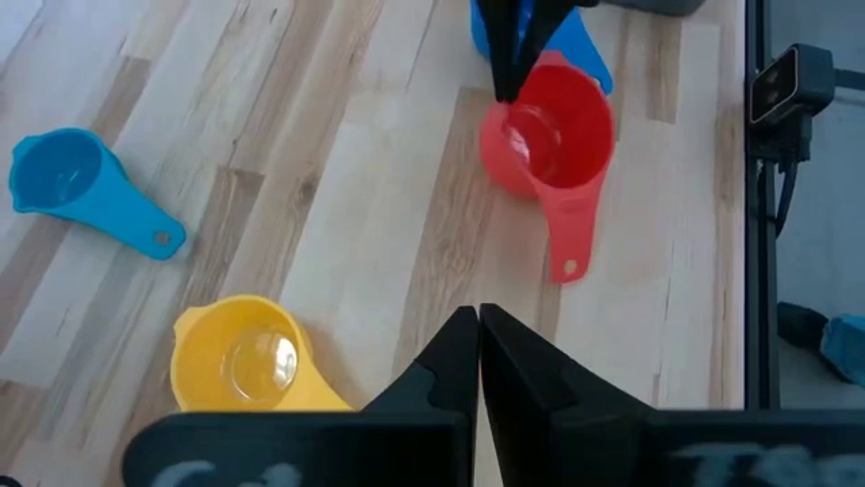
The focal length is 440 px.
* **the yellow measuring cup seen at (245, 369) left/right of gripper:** Left.
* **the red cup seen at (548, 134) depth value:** 30.6 cm.
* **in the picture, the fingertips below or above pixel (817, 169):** Below.
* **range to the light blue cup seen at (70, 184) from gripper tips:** 37.8 cm.
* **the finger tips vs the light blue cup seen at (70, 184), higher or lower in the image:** Lower.
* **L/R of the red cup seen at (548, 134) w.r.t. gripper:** Right.
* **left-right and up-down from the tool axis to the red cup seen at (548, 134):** 6.7 cm right; 2.6 cm up.
